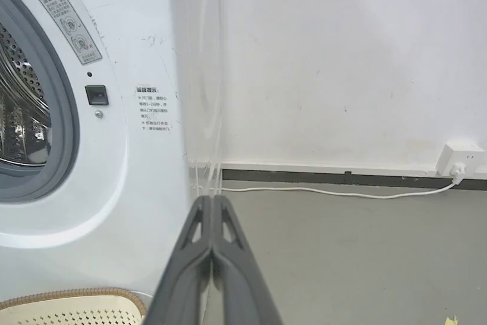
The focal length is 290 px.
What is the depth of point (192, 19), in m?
0.315
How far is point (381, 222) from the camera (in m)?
0.800
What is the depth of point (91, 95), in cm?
32.3
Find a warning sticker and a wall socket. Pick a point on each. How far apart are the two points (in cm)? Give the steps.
Warning sticker: at (59, 7), depth ≈ 27.5 cm
Wall socket: at (464, 153), depth ≈ 80.2 cm
Difference in the image plane ≈ 88.6 cm
Depth difference = 80.2 − 27.5 = 52.7 cm
Distance = √(difference in the image plane² + depth difference²) = √(88.6² + 52.7²) = 103.1 cm
